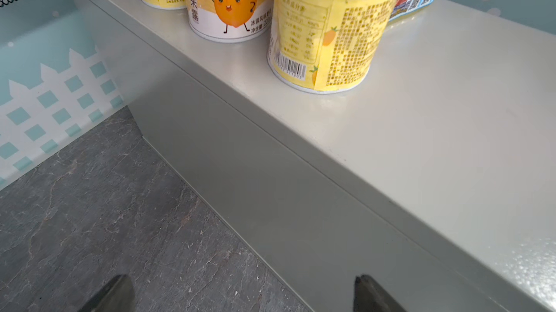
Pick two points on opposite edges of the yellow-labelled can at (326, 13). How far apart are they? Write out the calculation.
Real span: about 6.4 cm
Edges: (274, 10), (388, 18)
Apparent span = sqrt((388 - 274)^2 + (18 - 10)^2) = 114 px
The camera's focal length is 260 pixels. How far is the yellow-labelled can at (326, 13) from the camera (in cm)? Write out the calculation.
Depth = focal length * real span / apparent span = 260 * 6.4 / 114 = 14.6 cm
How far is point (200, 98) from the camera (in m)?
0.235
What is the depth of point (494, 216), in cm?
12.7
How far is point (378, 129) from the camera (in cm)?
15.9
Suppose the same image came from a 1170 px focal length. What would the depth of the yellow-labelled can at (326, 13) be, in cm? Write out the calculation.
Depth = focal length * real span / apparent span = 1170 * 6.4 / 114 = 65.7 cm
